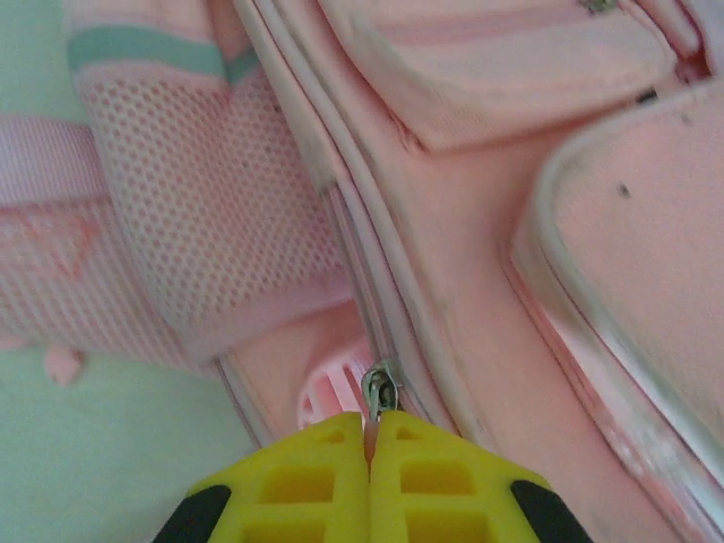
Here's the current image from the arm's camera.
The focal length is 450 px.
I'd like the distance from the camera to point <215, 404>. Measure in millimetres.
161mm
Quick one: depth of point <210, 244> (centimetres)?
12.6cm
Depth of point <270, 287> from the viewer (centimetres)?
12.9cm
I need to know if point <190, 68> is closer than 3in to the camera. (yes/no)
No
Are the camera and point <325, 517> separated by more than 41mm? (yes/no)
Yes
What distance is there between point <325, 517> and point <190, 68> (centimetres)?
12.6cm
